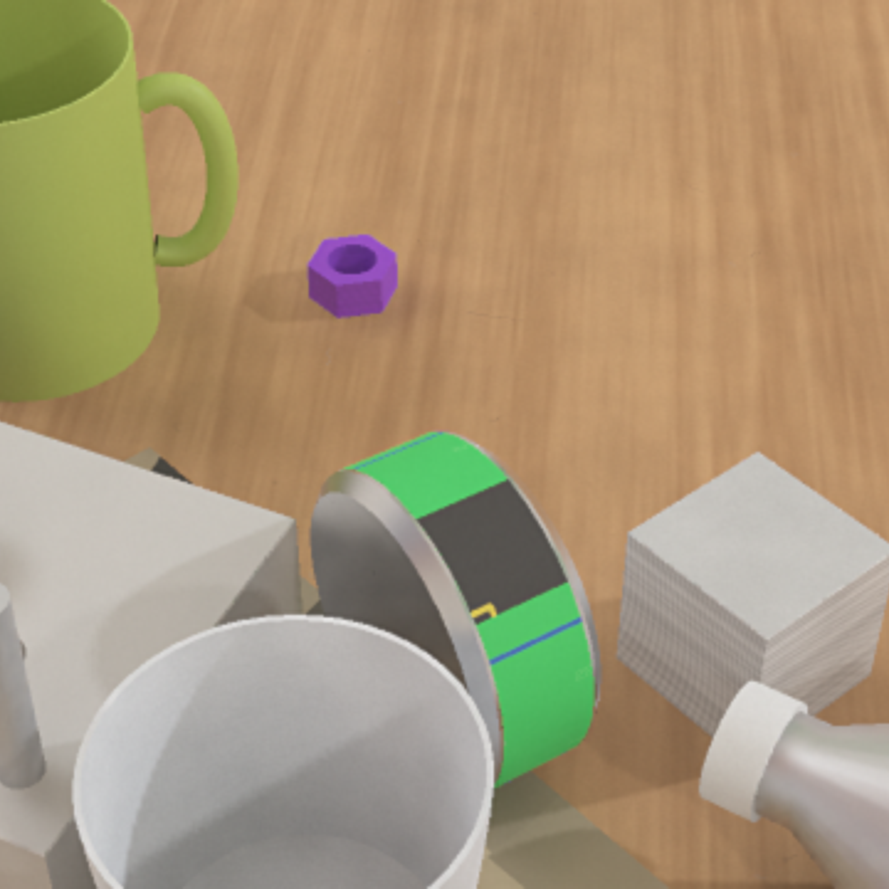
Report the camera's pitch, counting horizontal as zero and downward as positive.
42 degrees
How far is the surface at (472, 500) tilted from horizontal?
9 degrees
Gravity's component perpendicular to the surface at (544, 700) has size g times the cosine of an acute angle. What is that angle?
78 degrees
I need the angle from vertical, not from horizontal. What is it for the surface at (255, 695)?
6 degrees
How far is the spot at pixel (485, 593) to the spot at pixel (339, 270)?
23.4 cm
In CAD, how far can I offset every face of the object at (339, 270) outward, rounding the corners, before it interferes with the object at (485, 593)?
13.3 cm
